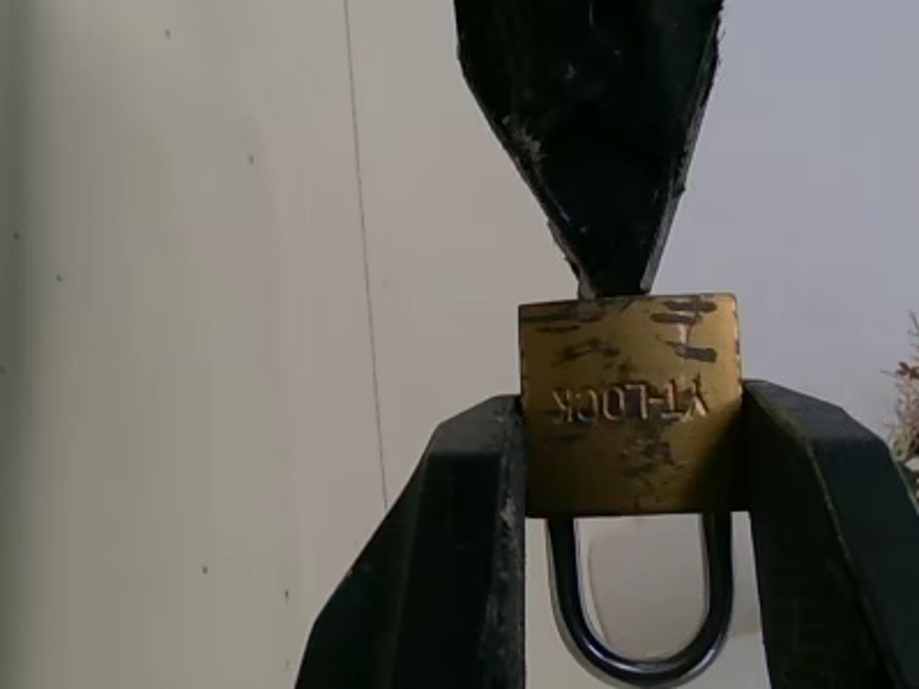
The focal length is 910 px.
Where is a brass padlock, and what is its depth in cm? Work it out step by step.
Location: (629, 402)
Endpoints: (628, 298), (636, 515)
Apparent size = sqrt((636 - 628)**2 + (515 - 298)**2) = 217 px
Real size ~ 2.3 cm
Distance from the camera = focal length * real size / apparent size = 910 * 2.3 / 217 = 9.6 cm
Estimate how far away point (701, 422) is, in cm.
9.8
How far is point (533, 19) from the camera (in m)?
0.10
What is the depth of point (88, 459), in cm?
19.6
